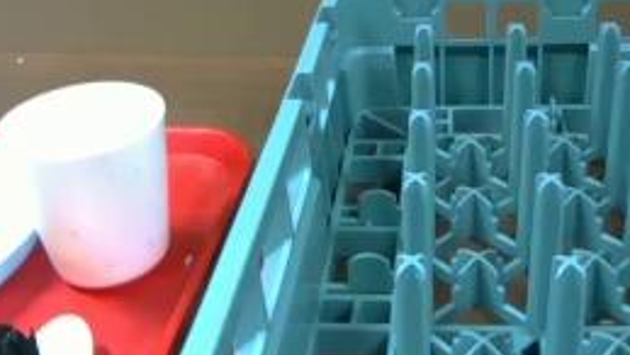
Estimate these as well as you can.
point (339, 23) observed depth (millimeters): 455
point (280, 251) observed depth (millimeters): 291
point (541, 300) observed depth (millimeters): 341
